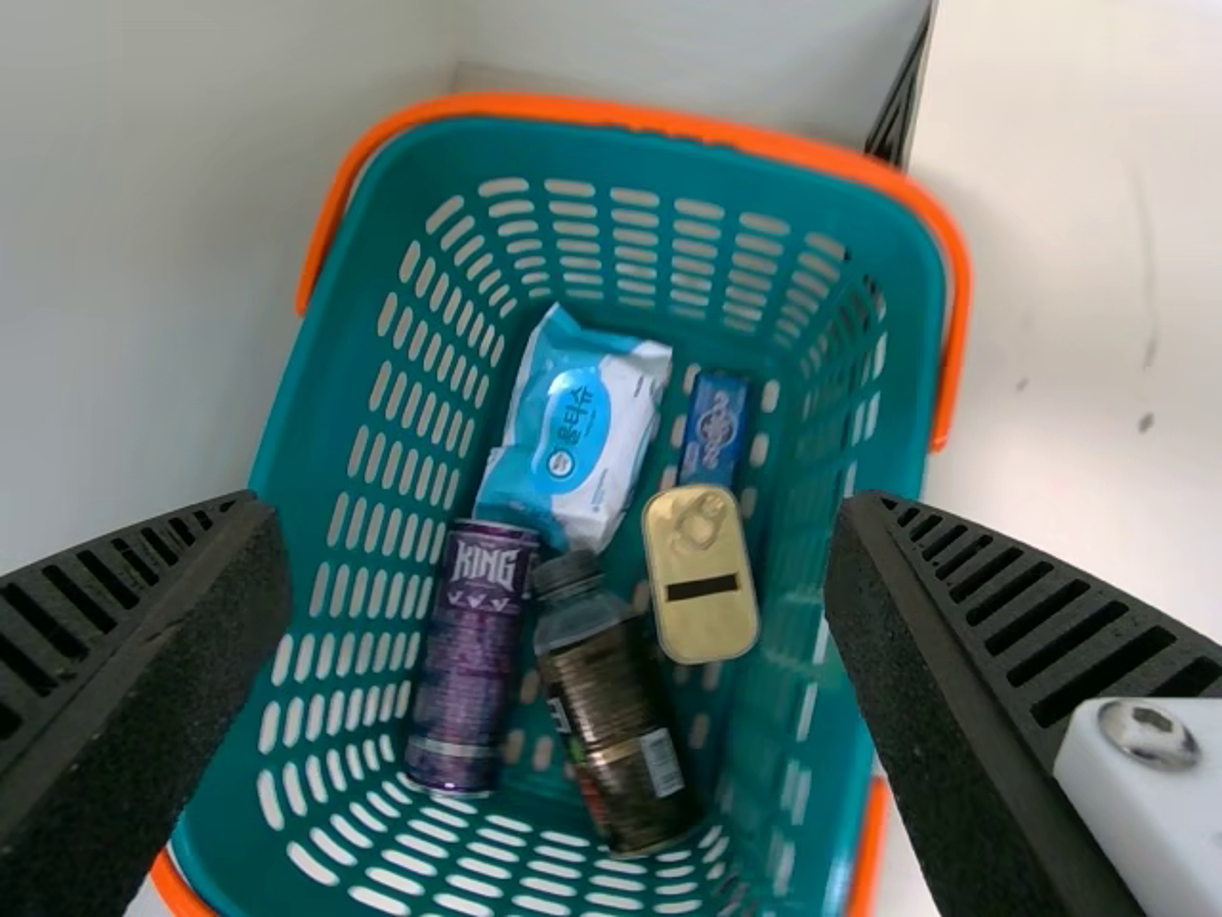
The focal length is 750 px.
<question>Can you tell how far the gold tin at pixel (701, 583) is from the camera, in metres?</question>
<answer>I'd say 0.430 m.</answer>
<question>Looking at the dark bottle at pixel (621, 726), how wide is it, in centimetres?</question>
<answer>It measures about 6.3 cm.</answer>
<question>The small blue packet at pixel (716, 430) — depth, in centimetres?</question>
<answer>Close to 47.1 cm.</answer>
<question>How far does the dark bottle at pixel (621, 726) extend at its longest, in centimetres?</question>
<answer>Maybe 16.2 cm.</answer>
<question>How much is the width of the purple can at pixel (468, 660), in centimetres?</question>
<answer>The purple can at pixel (468, 660): about 5.5 cm.</answer>
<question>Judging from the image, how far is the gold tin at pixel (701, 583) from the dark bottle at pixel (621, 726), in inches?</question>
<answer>Somewhere around 3.6 in.</answer>
